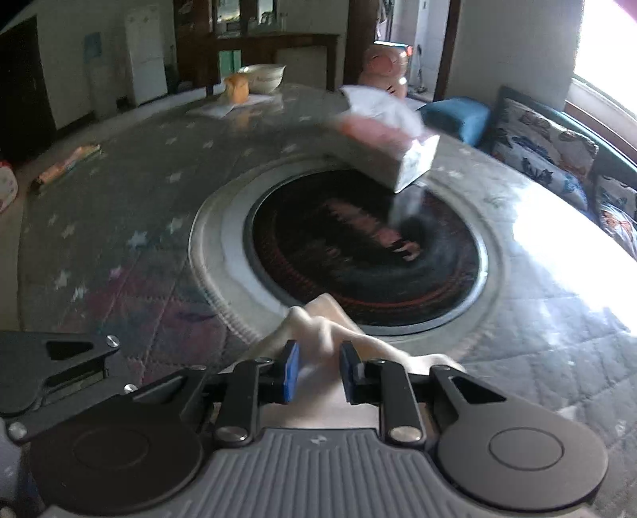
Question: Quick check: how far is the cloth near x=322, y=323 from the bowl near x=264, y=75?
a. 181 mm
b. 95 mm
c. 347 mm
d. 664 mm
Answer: d

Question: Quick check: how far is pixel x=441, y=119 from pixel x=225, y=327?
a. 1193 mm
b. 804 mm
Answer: a

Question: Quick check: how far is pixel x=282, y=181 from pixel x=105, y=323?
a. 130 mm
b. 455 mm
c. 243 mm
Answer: c

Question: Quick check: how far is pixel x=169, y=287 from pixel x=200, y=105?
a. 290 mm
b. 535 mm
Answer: b

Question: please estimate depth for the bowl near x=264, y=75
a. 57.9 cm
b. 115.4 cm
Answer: a

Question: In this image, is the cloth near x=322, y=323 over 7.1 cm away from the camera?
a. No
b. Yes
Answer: b

